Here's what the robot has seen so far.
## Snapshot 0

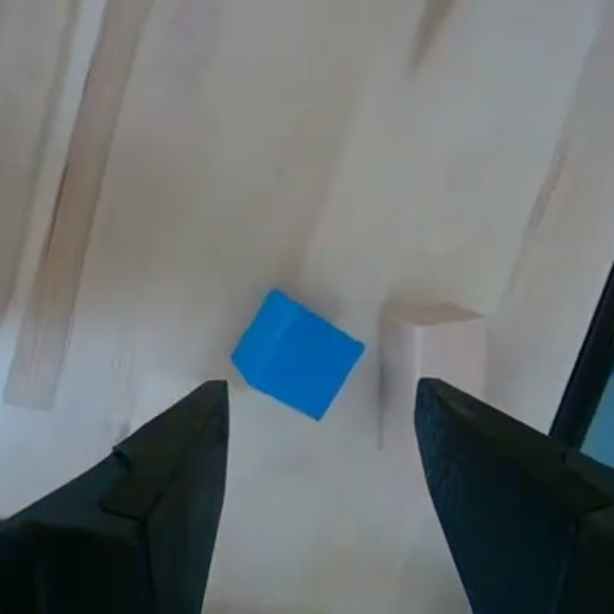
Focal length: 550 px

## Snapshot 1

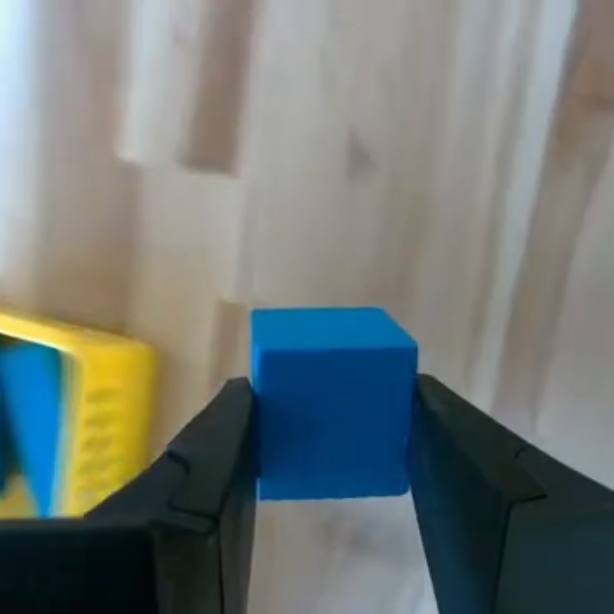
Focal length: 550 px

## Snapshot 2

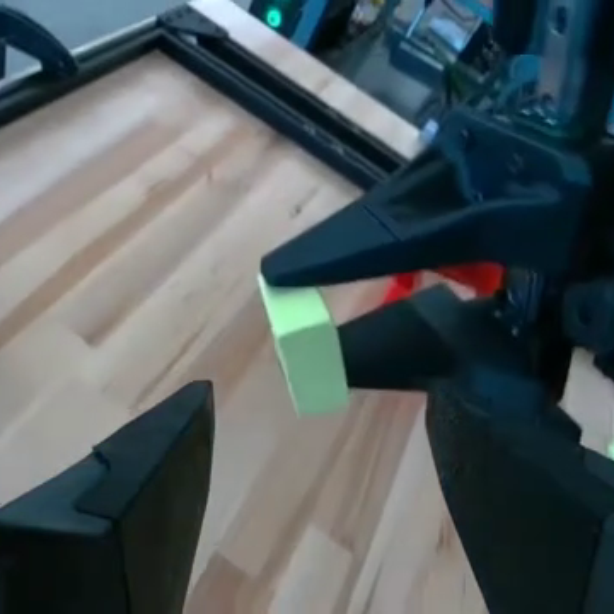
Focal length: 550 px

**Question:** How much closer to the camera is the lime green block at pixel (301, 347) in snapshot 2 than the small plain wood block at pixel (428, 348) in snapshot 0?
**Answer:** 73 mm.

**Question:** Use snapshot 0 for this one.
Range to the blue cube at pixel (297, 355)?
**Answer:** About 176 mm.

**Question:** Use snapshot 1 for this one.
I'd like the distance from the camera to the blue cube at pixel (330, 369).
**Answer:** About 95 mm.

